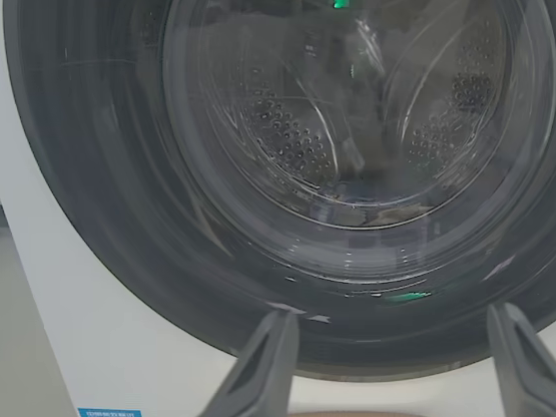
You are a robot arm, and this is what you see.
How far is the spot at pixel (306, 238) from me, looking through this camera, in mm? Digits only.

448

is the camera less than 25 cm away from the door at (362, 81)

no

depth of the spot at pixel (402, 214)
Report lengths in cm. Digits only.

43.2

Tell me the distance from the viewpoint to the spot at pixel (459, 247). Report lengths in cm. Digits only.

40.4

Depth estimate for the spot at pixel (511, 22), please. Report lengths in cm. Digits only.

35.4

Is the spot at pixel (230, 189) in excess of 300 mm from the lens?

yes

